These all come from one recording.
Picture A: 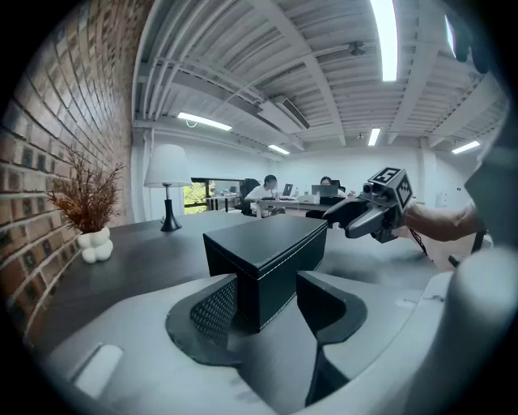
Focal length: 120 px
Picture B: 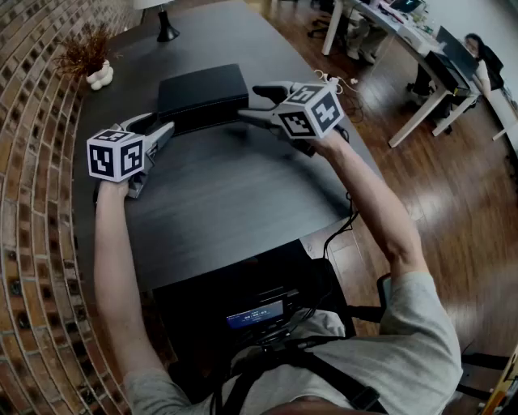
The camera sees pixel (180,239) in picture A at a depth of 38 centimeters.
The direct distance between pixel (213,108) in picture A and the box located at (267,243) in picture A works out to 342 centimeters.
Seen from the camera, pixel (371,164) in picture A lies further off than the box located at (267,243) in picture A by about 294 centimeters.
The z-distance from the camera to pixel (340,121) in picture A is 238 centimeters.
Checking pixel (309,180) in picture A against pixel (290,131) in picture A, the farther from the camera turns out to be pixel (309,180) in picture A.
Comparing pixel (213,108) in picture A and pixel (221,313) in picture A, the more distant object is pixel (213,108) in picture A.
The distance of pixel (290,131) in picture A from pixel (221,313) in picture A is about 399 centimeters.
